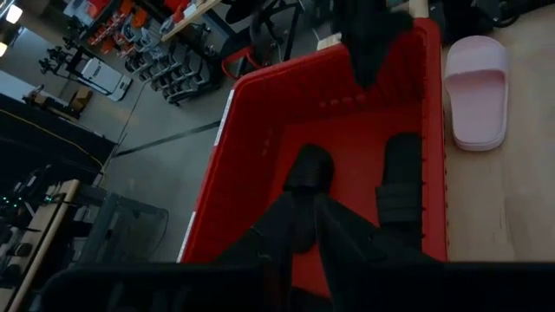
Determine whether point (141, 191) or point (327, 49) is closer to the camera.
point (327, 49)
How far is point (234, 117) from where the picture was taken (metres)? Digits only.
0.63
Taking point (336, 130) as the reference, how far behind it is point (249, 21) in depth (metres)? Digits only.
2.14
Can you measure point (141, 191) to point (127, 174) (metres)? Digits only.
0.62
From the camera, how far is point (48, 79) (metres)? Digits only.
4.64
